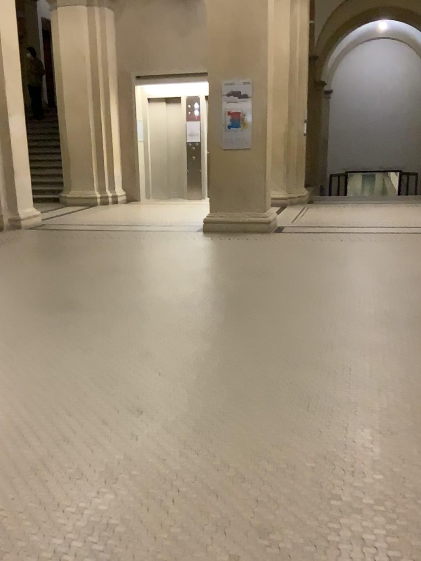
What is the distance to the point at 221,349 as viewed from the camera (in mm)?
4255

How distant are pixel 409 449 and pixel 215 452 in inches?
34.3

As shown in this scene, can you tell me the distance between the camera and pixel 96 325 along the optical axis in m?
4.81

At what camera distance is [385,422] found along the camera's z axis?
3.18 metres

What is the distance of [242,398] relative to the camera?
349 centimetres

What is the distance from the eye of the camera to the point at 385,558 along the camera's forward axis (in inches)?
84.4

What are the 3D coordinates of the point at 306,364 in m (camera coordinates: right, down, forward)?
(0.59, 0.52, 3.97)

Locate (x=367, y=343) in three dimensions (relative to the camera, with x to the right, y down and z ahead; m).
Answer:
(1.04, 0.42, 4.32)

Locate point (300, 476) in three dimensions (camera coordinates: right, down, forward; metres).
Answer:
(0.37, 0.82, 2.67)

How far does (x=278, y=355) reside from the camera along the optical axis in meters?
4.13

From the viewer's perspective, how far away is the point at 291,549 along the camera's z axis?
219 centimetres

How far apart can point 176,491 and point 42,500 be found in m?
0.53

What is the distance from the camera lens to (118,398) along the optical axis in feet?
11.5

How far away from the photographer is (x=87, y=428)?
3133 millimetres
